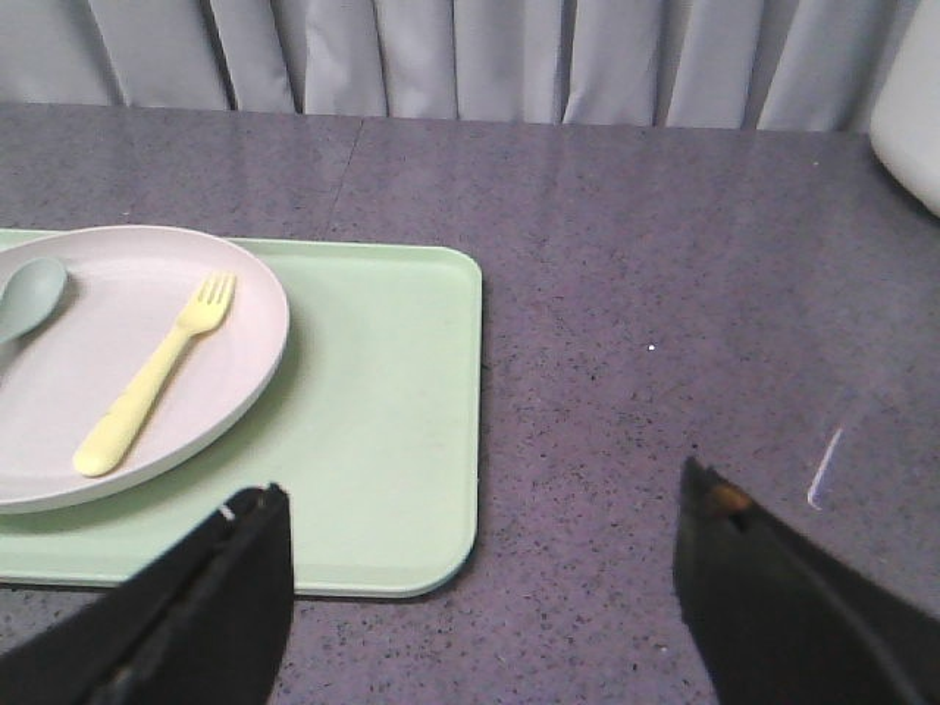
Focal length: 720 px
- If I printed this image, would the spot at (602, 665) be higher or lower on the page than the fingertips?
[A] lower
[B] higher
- [A] lower
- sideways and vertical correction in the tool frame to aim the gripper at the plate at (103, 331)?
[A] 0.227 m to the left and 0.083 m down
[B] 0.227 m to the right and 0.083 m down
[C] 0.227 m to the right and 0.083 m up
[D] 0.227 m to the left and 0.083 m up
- [A] 0.227 m to the left and 0.083 m down
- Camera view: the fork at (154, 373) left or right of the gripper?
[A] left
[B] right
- [A] left
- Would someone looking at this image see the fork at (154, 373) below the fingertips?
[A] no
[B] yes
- [A] no
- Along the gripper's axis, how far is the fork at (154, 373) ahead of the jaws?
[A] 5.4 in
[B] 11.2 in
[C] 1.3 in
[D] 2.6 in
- [B] 11.2 in
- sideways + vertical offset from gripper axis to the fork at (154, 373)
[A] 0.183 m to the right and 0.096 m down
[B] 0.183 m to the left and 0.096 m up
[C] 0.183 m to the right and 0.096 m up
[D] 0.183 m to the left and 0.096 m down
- [D] 0.183 m to the left and 0.096 m down
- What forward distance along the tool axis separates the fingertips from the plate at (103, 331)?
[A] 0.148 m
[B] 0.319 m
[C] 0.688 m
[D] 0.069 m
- [B] 0.319 m
